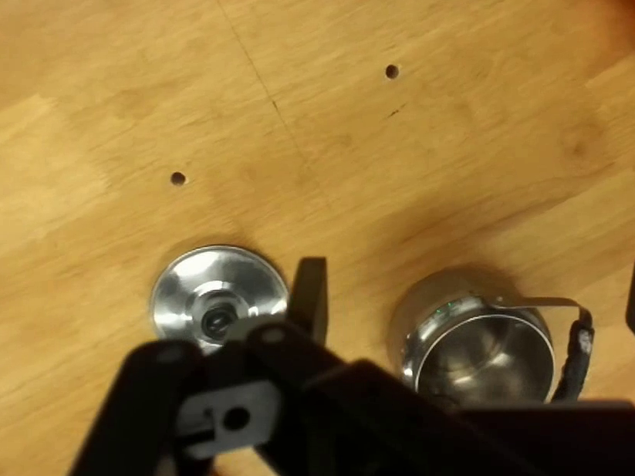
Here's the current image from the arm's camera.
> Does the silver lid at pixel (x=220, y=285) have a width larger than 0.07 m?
No
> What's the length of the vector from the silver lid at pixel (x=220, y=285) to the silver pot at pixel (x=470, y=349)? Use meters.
About 0.198 m
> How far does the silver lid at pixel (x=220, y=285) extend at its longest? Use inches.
About 3.6 in
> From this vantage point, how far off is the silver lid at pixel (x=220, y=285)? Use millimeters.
About 389 mm
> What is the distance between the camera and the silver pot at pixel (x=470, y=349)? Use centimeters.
About 44.5 cm
